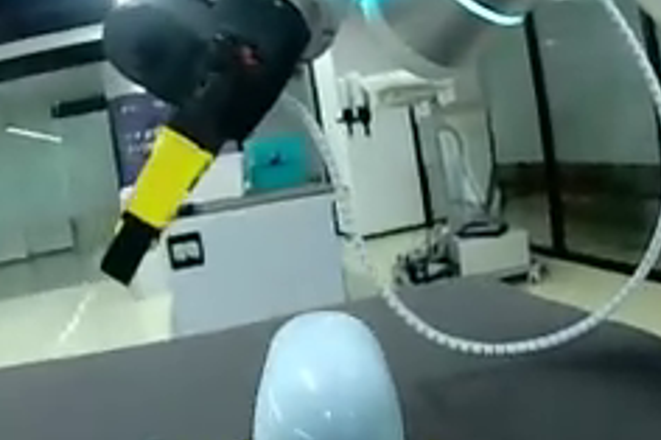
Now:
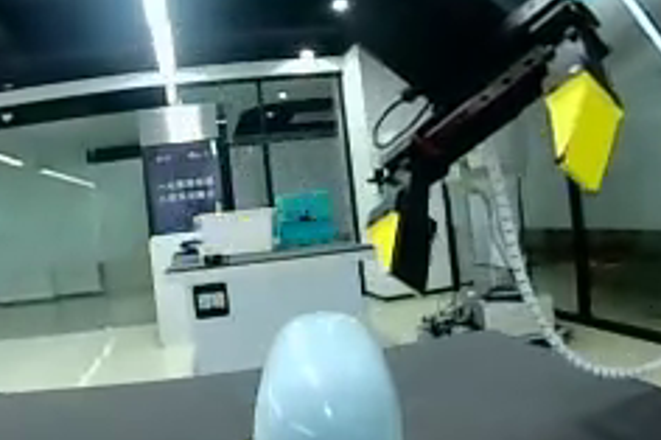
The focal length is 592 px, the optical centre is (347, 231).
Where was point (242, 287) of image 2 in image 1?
[215, 235]
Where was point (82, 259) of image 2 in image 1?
[53, 215]
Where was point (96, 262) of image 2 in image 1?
[68, 217]
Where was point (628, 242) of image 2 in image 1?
[600, 175]
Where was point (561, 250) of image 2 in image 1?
[533, 183]
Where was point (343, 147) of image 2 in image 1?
[309, 86]
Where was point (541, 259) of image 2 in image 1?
[514, 193]
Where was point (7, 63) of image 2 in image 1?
out of view
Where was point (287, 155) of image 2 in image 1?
hidden
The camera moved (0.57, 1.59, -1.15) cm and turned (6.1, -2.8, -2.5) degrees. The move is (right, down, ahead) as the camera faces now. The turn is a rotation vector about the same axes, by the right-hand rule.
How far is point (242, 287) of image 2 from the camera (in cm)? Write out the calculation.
In image 1: (215, 235)
Lens distortion: small
With the camera's turn undone = (215, 235) rotated by (-6.1, 2.8, 2.5) degrees = (243, 293)
Shift in y = 293 - 287 = 6 px, too small to triangulate
Depth by eye ≈ 227.1 cm
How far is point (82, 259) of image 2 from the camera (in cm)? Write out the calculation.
In image 1: (53, 215)
Lens distortion: too large to triangulate
Depth by eye ≈ 451.1 cm
